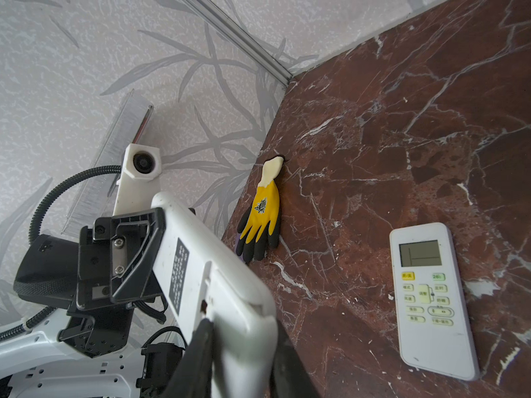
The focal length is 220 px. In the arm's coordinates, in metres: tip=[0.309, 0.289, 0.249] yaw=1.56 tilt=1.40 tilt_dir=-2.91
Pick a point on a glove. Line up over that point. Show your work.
Glove: pixel (263, 213)
Going straight down, the gripper lands at: (461, 386)
Gap right in the image ≈ -0.181 m
Gap up in the image ≈ 0.312 m
Image right, in the arm's axes = (cos(yaw), sin(yaw)) = (cos(1.56), sin(1.56)) = (0.011, 1.000)
Image up, in the arm's axes = (-sin(yaw), cos(yaw)) = (-1.000, 0.011)
Move = gap right × image right + gap up × image up = -0.181 × (0.011, 1.000) + 0.312 × (-1.000, 0.011) = (-0.314, -0.178) m
Target = tip + move = (0.309, 0.289) + (-0.314, -0.178) = (-0.005, 0.111) m
Length of the move = √((-0.314)² + (-0.178)²) = 0.361 m
Lined up before the move (within 0.02 m)? 0.361 ≥ 0.02, so no
